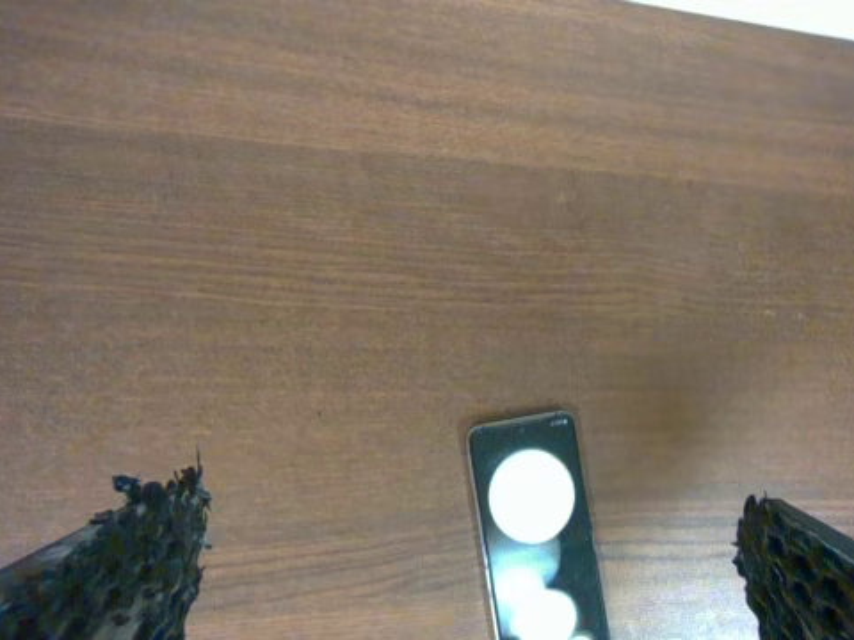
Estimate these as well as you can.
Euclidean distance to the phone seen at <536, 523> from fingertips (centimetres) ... 28.6
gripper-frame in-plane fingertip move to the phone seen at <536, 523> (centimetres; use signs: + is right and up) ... [3.4, -20.2]
